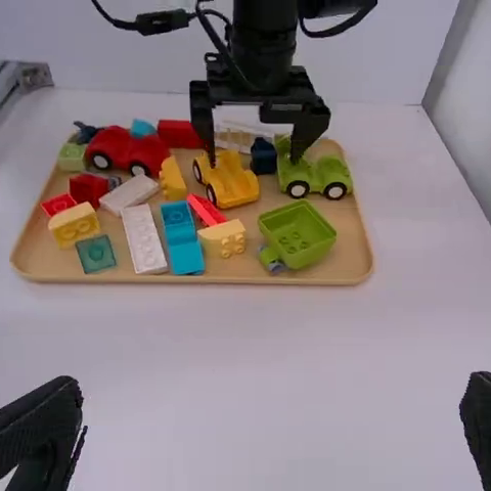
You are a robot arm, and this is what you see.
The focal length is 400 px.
range to the wooden tray at [281, 279] from gripper tips: 32 cm
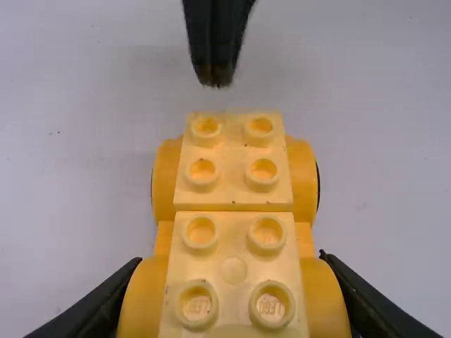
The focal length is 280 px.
range to the yellow taxi at [235, 240] from gripper tips: 3 cm
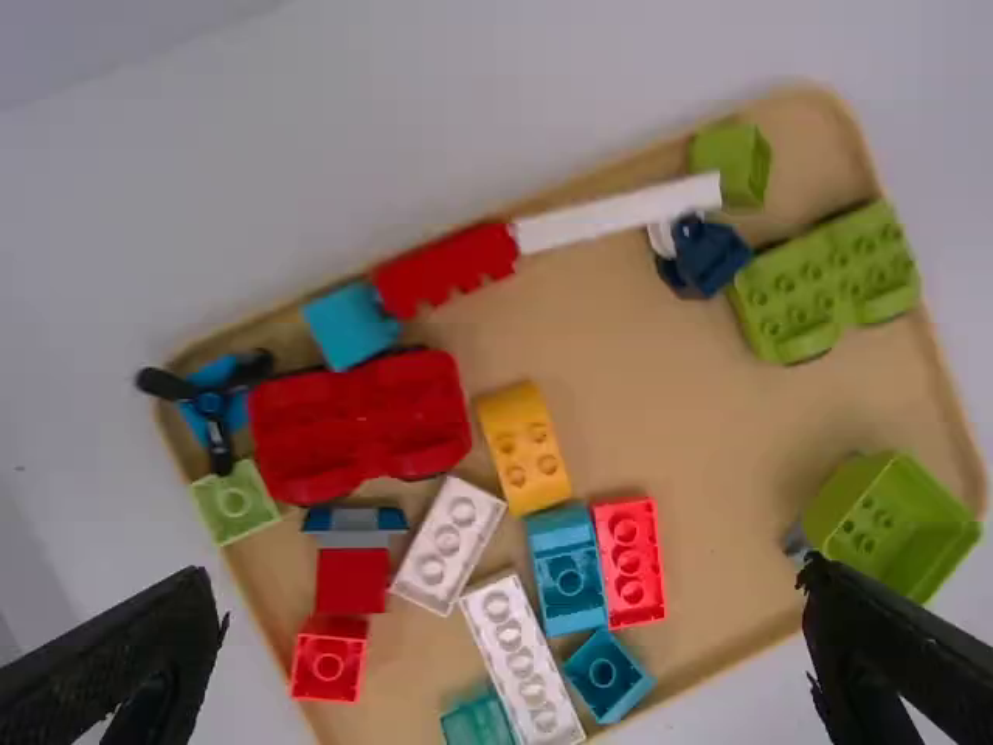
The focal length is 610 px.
range to the tan tray at [743, 615] from gripper tips: 28 cm
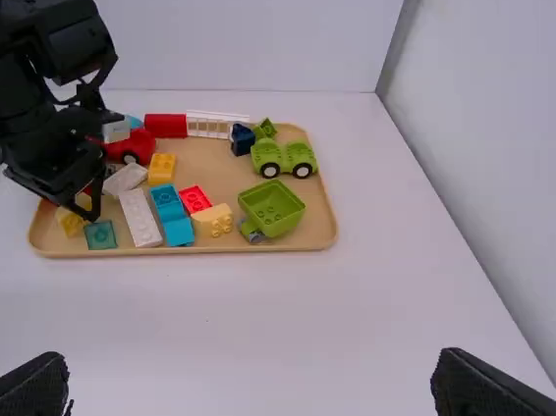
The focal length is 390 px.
range to the pale orange block at [212, 220] from gripper tips: 37 cm
